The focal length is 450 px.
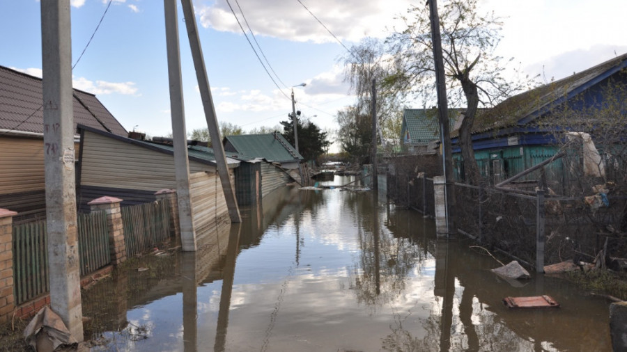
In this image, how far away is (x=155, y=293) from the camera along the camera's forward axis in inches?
285

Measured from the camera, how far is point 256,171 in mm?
23641

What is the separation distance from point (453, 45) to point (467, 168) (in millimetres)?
3708

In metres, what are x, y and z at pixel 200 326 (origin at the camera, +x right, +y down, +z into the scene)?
(-1.42, 1.89, 5.65)

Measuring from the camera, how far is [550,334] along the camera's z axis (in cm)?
504

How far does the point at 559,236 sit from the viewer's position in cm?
764

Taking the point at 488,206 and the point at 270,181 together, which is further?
the point at 270,181

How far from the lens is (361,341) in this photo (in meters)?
5.07

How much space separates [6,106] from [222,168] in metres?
7.13

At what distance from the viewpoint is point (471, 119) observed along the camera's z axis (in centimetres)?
1357

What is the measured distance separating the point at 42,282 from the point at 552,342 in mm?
6420

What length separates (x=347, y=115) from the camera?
59156 millimetres

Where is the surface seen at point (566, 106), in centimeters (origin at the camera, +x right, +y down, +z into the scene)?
(528, -145, 941)

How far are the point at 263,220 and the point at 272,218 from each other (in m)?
0.57

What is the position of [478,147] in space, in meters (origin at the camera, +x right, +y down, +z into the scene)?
(6.69, -1.17, 18.23)

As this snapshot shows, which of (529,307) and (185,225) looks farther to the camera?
(185,225)

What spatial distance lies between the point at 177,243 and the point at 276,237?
2770 mm

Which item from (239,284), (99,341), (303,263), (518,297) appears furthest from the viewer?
(303,263)

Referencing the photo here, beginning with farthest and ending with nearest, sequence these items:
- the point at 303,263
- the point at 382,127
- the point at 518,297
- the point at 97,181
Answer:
the point at 382,127 > the point at 97,181 > the point at 303,263 > the point at 518,297

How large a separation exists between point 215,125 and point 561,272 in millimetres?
10276

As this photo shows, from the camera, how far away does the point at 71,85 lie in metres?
5.14

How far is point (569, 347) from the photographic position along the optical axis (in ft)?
15.4

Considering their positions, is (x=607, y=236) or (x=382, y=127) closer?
(x=607, y=236)
